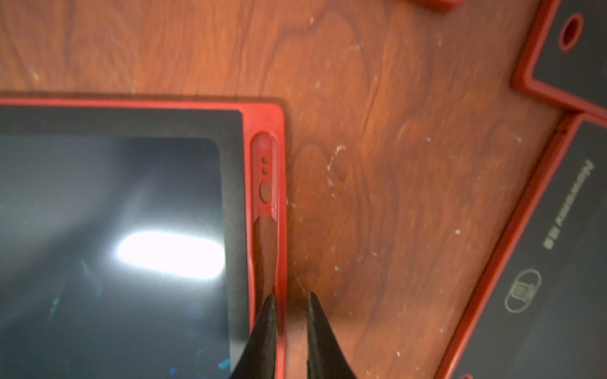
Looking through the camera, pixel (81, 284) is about 84mm away.
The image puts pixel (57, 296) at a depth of 85mm.
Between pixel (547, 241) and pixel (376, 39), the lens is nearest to pixel (376, 39).
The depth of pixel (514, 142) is 86mm.
